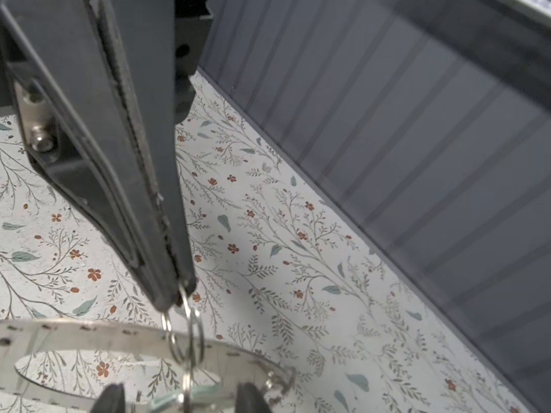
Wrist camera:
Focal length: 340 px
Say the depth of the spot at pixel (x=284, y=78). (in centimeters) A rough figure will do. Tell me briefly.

Looks like 72 cm.

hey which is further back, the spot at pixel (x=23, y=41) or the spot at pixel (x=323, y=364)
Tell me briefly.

the spot at pixel (x=323, y=364)

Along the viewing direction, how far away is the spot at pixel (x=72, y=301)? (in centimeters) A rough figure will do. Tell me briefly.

Depth: 34 cm.

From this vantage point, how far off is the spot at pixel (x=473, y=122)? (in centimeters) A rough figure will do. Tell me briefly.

Somewhere near 56 cm.

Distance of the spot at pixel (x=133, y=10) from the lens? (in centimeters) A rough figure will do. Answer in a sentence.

It's 8 cm away.

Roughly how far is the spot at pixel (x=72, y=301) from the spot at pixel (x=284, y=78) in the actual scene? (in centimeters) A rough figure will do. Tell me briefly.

Somewhere around 56 cm.

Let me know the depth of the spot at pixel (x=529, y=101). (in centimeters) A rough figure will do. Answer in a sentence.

It's about 52 cm away.

